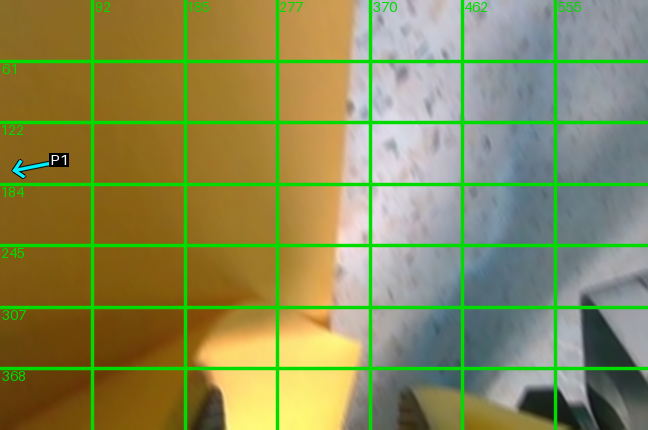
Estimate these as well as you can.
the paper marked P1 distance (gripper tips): 52 mm
